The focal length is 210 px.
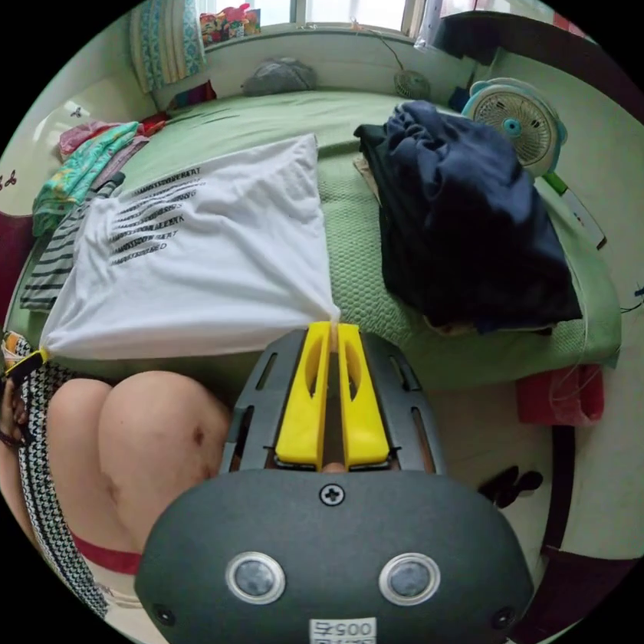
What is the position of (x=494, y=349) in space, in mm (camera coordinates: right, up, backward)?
(228, -34, -228)

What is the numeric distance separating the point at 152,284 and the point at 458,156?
37.1 cm

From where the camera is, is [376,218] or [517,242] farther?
[376,218]

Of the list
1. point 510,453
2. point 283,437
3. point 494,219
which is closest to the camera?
point 283,437

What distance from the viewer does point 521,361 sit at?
0.767 ft

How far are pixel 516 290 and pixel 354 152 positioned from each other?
39.8cm

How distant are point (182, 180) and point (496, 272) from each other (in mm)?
526

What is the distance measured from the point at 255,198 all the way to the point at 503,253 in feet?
1.01

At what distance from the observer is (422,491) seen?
0.04 metres

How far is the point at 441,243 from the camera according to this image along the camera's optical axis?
14.2cm

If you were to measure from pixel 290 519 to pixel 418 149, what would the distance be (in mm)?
236

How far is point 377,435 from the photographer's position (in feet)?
0.20

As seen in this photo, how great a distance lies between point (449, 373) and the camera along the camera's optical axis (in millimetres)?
238

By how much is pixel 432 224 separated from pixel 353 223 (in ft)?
0.52

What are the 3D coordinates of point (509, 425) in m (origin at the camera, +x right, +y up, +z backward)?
(0.739, -0.408, -0.584)

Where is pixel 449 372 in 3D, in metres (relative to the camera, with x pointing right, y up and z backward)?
(0.161, -0.062, -0.237)

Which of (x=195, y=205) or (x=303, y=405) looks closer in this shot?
(x=303, y=405)

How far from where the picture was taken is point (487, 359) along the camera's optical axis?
0.23 meters

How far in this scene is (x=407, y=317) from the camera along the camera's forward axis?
22.7 cm

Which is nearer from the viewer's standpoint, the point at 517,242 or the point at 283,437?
the point at 283,437

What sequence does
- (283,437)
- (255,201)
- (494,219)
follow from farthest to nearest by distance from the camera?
(255,201) > (494,219) > (283,437)

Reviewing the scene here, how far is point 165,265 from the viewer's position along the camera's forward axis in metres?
0.25

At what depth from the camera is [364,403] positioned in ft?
0.24
